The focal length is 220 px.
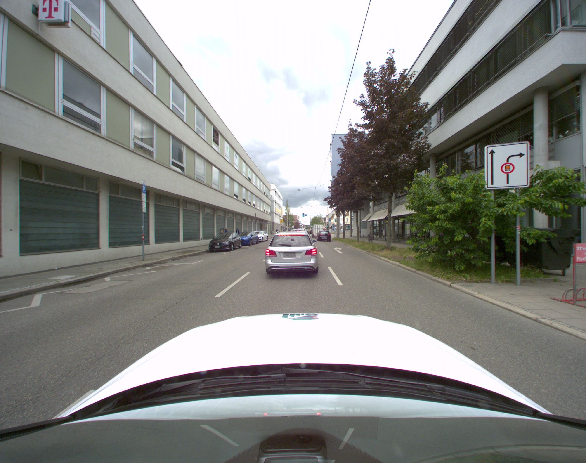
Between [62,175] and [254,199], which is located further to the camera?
[254,199]

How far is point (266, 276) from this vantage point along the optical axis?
23.8 feet

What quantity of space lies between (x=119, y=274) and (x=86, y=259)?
3114mm

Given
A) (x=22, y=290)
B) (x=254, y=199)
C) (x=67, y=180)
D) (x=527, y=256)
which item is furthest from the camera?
(x=254, y=199)

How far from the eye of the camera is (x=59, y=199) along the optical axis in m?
8.97

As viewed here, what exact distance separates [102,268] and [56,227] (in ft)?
8.14

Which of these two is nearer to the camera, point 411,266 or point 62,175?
point 411,266

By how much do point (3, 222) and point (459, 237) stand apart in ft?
48.9

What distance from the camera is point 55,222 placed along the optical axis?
881 centimetres

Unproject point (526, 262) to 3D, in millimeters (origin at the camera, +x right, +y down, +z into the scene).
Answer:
(7291, 1016, 6958)

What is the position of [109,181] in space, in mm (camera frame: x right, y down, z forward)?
(-9577, -2437, 11167)

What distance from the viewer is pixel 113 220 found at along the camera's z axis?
11.4 meters

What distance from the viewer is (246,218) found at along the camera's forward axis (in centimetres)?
3763

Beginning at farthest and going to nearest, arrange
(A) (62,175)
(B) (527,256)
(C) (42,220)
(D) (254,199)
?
1. (D) (254,199)
2. (A) (62,175)
3. (C) (42,220)
4. (B) (527,256)

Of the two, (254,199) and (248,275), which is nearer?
(248,275)

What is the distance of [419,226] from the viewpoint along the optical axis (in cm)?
807

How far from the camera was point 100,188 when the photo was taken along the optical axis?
420 inches

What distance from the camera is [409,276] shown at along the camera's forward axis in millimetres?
7426

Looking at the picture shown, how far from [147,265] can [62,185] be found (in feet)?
19.2

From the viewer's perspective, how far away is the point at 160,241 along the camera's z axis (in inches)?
598

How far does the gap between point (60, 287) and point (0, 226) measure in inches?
132

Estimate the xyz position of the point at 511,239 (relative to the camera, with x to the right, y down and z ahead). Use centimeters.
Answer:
(709, 32, 723)

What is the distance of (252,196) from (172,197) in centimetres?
2200
